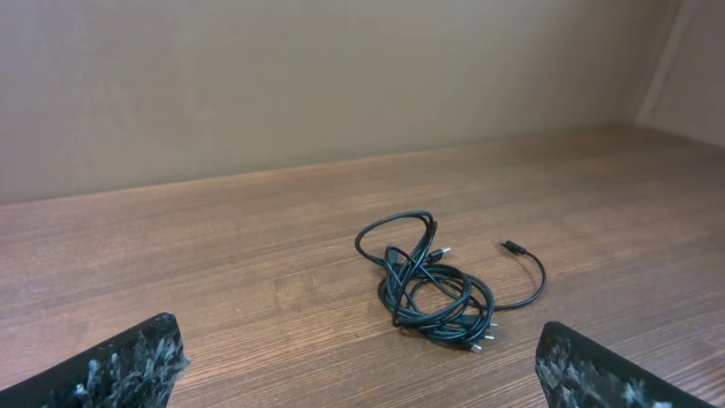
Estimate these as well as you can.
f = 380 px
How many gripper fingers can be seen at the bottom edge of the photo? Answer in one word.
Two
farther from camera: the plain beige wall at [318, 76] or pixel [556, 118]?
Pixel [556, 118] sits farther back.
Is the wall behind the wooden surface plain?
Yes, it's plain.
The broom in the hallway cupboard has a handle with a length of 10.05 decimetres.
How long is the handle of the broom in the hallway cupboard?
The broom's handle is 10.05 decimetres long.
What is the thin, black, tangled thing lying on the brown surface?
A bundle of cables
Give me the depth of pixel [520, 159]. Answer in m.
Estimated at 0.689 m.
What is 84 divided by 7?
It's 12.
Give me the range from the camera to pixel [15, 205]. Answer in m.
I'd say 0.505 m.
